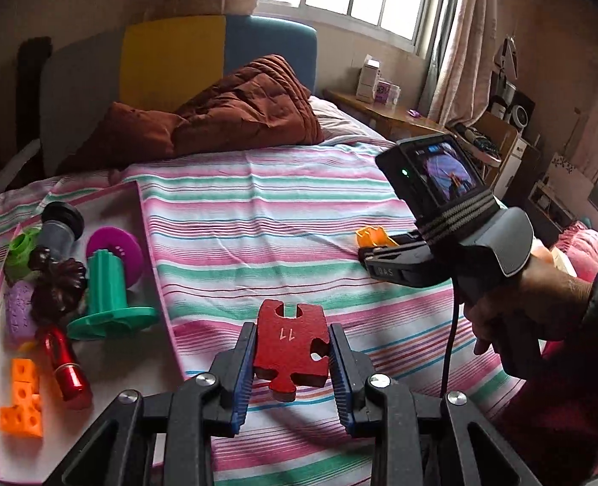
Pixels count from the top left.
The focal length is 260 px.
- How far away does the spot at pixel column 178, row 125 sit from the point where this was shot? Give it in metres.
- 0.381 metres.
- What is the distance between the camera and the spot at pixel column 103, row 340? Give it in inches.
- 5.8 inches.
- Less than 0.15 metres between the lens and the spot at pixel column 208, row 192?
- No.
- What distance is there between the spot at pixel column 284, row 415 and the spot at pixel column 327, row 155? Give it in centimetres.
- 43.6 centimetres.
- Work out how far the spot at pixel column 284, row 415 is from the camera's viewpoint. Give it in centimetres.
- 14.0 centimetres.
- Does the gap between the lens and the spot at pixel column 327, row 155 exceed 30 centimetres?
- Yes.
